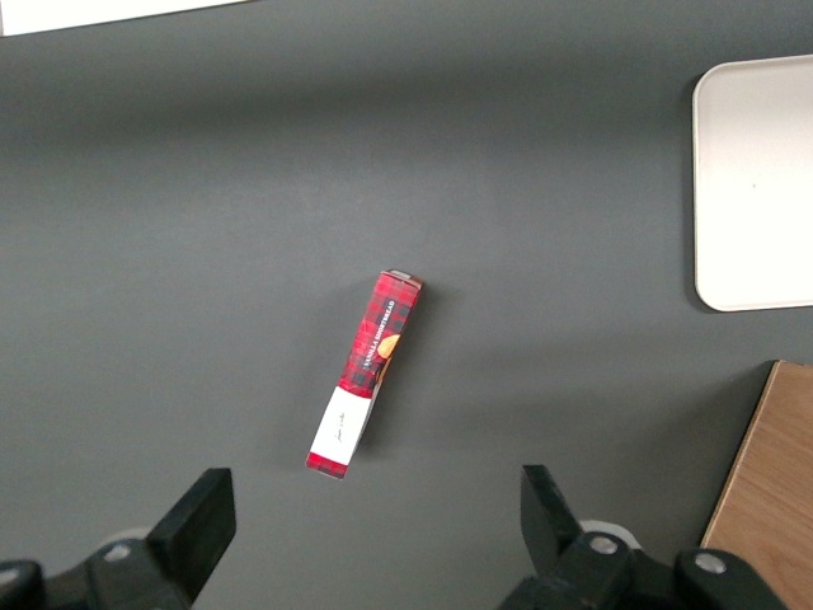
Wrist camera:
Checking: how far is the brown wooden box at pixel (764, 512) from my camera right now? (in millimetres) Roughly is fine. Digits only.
498
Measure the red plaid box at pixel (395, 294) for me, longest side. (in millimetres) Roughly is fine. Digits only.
218
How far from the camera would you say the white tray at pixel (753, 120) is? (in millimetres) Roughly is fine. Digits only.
509
